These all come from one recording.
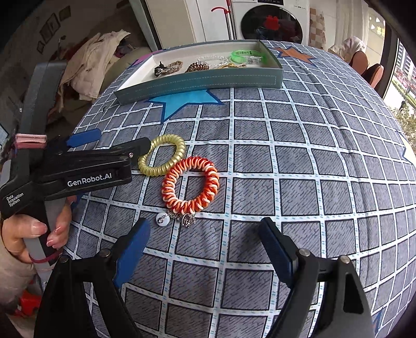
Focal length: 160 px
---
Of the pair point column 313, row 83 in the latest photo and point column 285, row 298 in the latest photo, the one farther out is point column 313, row 83 in the latest photo.
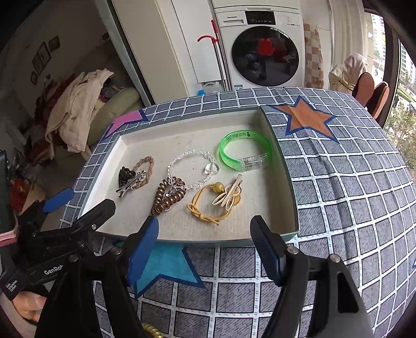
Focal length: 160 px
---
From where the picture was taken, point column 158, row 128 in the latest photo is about 11.3 inches away.
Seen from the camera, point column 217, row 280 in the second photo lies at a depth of 5.4 inches.
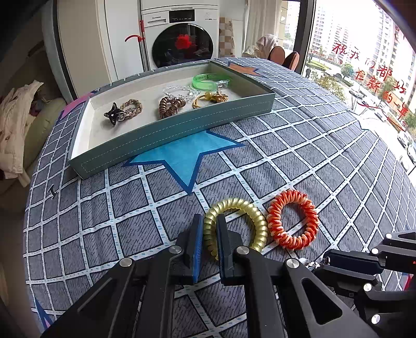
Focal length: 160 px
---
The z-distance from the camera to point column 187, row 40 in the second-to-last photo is 33.0 inches.
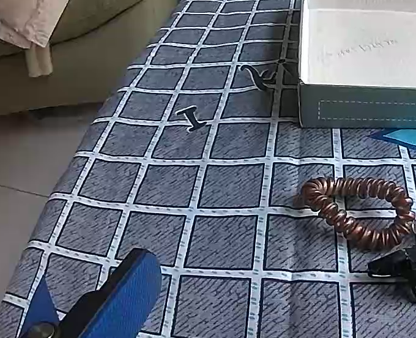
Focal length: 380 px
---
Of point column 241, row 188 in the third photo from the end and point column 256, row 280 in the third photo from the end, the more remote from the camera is point column 241, row 188 in the third photo from the end.
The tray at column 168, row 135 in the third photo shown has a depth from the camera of 6.9 inches.
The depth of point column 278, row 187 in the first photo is 5.1 inches.
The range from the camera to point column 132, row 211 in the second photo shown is 8.3 inches.
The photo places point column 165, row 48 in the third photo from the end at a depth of 26.6 inches.
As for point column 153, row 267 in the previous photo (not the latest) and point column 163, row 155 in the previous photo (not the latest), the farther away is point column 163, row 155 in the previous photo (not the latest).
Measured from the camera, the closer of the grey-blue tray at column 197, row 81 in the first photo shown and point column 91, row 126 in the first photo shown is the grey-blue tray at column 197, row 81 in the first photo shown.
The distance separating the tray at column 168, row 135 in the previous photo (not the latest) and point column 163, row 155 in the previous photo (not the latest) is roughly 1.0 inches.
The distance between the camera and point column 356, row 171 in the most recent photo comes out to 8.4 inches.
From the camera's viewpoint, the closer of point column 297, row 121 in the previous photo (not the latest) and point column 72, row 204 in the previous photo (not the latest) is point column 72, row 204 in the previous photo (not the latest).
